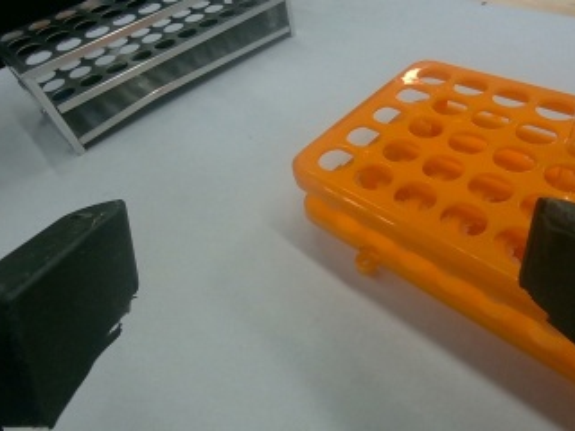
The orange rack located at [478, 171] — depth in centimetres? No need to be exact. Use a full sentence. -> From where the picture was taken, the orange rack located at [478, 171] is about 17 cm away.
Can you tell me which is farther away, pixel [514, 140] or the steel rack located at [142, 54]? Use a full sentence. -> Of pixel [514, 140] and the steel rack located at [142, 54], the one sitting further away is the steel rack located at [142, 54].
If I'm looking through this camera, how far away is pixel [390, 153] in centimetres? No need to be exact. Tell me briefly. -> Along the camera's viewing axis, pixel [390, 153] is 19 cm out.
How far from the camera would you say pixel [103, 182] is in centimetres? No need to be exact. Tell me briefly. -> Looking through the camera, pixel [103, 182] is about 30 cm away.
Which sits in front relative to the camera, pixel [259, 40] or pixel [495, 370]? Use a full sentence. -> In the depth comparison of pixel [259, 40] and pixel [495, 370], the closer one is pixel [495, 370].
